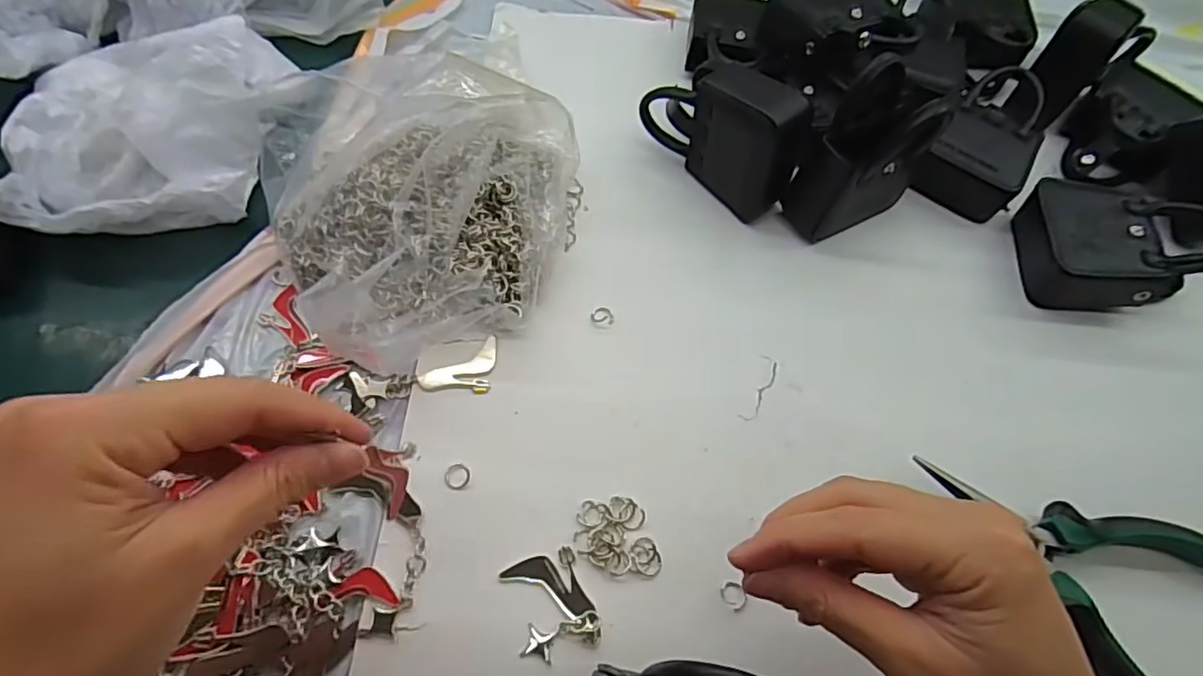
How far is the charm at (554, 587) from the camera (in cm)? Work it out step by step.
Endpoints: (558, 549), (596, 644)
True size ≈ 4.6 cm
Apparent size = √((596 − 558)² + (644 − 549)²) = 102 px
Focal length ≈ 610 px
Depth = focal length × true size / apparent size = 610 × 4.6 / 102 = 27.5 cm
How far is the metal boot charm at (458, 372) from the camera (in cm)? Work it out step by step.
Endpoints: (417, 383), (497, 340)
True size ≈ 4.9 cm
Apparent size = √((497 − 417)² + (383 − 340)²) = 91 px
Depth = focal length × true size / apparent size = 610 × 4.9 / 91 = 32.8 cm
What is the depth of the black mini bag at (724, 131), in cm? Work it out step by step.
Endpoints: (651, 90), (771, 208)
True size ≈ 10.2 cm
Apparent size = √((771 − 651)² + (208 − 90)²) = 168 px
Depth = focal length × true size / apparent size = 610 × 10.2 / 168 = 37.0 cm
